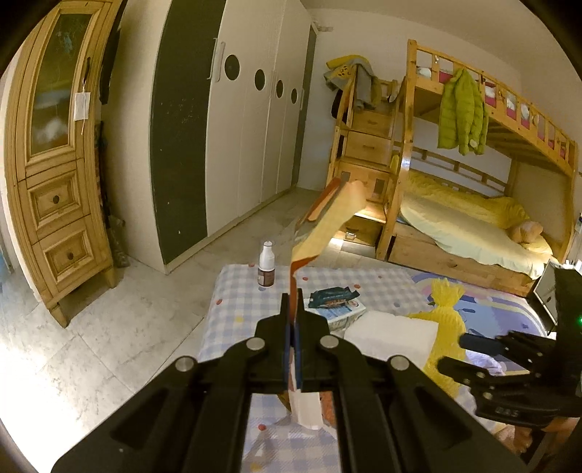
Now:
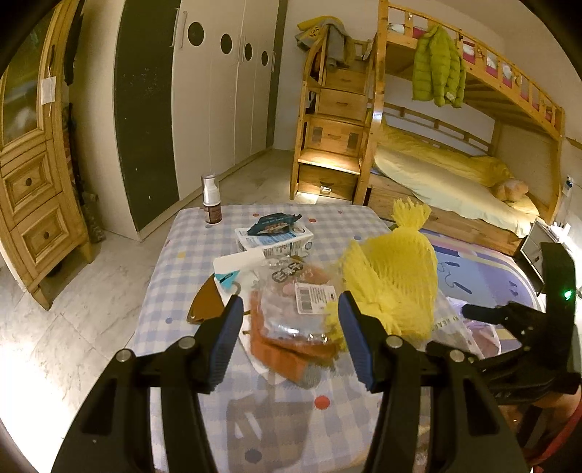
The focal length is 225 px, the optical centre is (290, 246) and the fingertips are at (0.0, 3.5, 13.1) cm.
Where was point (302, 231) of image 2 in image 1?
[356, 305]
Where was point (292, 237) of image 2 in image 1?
[349, 312]
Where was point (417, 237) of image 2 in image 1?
[452, 315]
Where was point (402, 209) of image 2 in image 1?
[440, 290]
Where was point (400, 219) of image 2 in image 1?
[438, 299]
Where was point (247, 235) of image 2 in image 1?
[309, 308]
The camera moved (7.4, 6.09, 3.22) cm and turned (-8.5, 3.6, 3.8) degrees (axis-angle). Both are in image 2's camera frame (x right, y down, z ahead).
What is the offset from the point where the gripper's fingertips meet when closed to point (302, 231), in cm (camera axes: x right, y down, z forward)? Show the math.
Same point in image 1: (356, 305)
Lens distortion: too large to triangulate
Depth by eye: about 34.2 cm
Right of the camera = (x - centre x) * depth / focal length = (302 - 290) * 34.2 / 225 = 1.8 cm
Down from the camera = (y - centre y) * depth / focal length = (231 - 246) * 34.2 / 225 = -2.3 cm
Offset = (right, down, depth) - fingertips = (1.8, -2.3, 34.2) - (0.0, 3.5, 13.1) = (1.8, -5.8, 21.1) cm
Between the fingers? no
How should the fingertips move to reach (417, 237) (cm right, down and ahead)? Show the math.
Same point in image 1: (452, 315)
Lens distortion: too large to triangulate
Depth by eye: about 25.5 cm
Right of the camera: about 16.3 cm
Down from the camera: about -1.1 cm
Offset = (right, down, depth) - fingertips = (16.3, -1.1, 25.5) - (0.0, 3.5, 13.1) = (16.3, -4.6, 12.4) cm
Between the fingers? no
